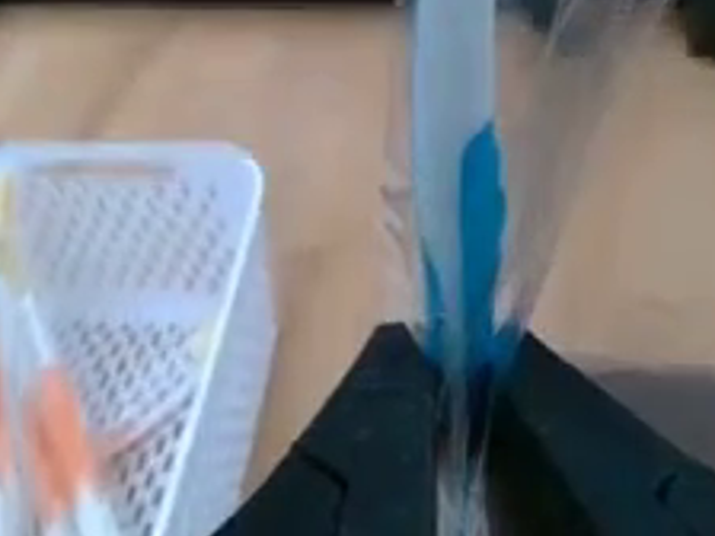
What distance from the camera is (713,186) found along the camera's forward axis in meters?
0.455

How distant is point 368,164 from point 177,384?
0.144 meters

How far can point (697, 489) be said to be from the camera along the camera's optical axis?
0.071 m

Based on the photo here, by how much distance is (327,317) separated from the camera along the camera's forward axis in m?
0.439

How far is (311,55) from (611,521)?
50.6 centimetres

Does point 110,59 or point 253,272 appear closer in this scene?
point 253,272

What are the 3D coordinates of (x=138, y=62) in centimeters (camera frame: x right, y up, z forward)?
(-12.2, 11.5, 57.1)

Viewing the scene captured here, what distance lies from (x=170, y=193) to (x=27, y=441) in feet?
0.350

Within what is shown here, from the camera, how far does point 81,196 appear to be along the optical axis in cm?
41.4

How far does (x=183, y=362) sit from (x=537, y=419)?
355 mm

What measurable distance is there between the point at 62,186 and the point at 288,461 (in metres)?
0.358

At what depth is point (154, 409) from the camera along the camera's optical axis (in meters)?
0.415

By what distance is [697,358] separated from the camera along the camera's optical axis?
1.318 ft

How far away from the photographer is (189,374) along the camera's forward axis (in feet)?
1.385

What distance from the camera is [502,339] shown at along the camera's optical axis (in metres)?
0.095

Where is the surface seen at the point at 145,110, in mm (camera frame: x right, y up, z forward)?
(-112, 84, 543)

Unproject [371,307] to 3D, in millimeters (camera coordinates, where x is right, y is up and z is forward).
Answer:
(6, -16, 440)

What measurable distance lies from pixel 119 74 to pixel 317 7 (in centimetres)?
11.7

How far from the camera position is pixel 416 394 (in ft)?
0.290
